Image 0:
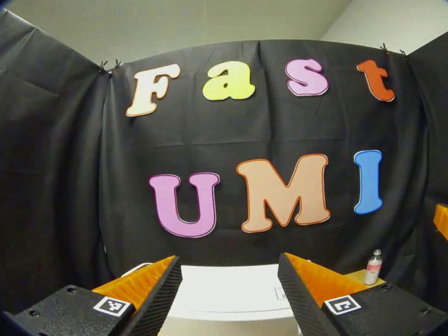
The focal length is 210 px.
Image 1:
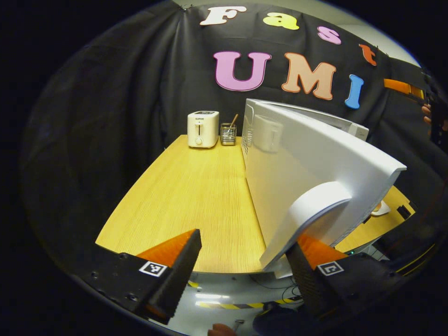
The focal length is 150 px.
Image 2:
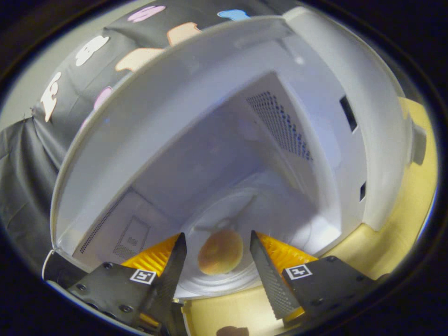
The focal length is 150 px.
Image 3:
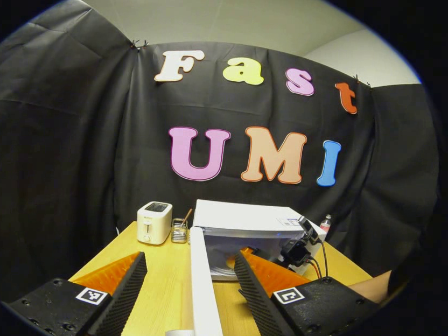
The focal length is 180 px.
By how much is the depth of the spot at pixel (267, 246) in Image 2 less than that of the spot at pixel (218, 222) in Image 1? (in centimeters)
20.6 centimeters

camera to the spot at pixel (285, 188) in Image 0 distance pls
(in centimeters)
76.1 centimeters

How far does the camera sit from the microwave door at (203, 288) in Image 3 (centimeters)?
19.8 centimeters

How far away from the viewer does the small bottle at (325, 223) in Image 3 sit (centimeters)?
80.9 centimeters

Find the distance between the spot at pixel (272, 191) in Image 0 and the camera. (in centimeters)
76.5 centimeters

